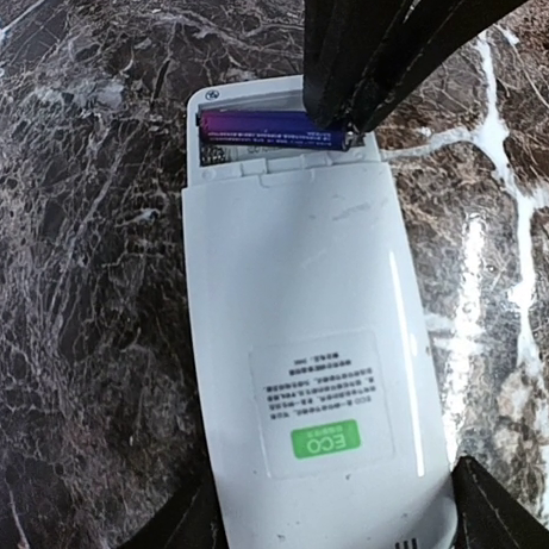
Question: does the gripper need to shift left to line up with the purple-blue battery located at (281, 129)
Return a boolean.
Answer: true

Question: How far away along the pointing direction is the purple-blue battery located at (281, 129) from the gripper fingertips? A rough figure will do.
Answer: 2 inches

